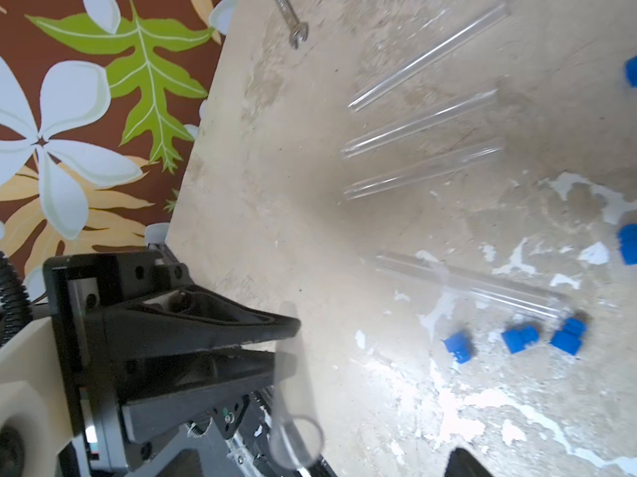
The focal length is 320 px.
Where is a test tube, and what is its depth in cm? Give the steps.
Position in the image: (458, 160)
Edges: (343, 195), (503, 146)
Apparent size = √((503 - 343)² + (195 - 146)²) = 167 px
Actual size ≈ 14.9 cm
Depth = focal length × actual size / apparent size = 320 × 14.9 / 167 = 28.6 cm
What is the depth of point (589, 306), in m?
0.210
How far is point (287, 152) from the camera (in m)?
0.405
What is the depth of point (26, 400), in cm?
9.3
